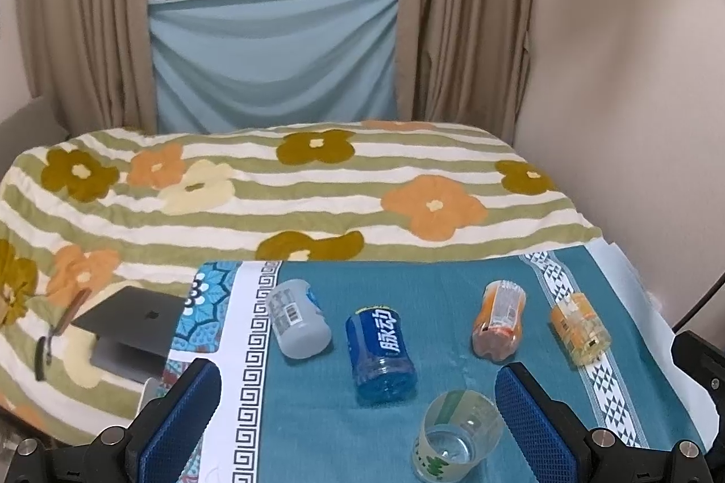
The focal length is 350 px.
**Question:** Would a ruler show the white cup at <299, 318> as wider than 14 cm?
A: Yes
B: No
**Answer:** B

**Question:** Would you mind estimating how wide the blue cup at <379, 353> is?
A: 5.8 cm
B: 11.1 cm
C: 21.3 cm
**Answer:** A

**Question:** Along its longest axis, how long is the white cup at <299, 318>?
A: 4.8 cm
B: 9.3 cm
C: 34.9 cm
D: 18.0 cm
**Answer:** B

**Question:** Estimate how far from the lens the white cup at <299, 318> is.
A: 36.5 cm
B: 66.1 cm
C: 20.1 cm
D: 119.9 cm
**Answer:** A

**Question:** Seen from the camera, which is farther off, the orange cup at <498, 320> or the blue cloth at <305, 457>?
A: the orange cup
B: the blue cloth
**Answer:** A

**Question:** For this image, determine the depth of the yellow cup at <579, 327>.
A: 23.1 cm
B: 36.9 cm
**Answer:** B

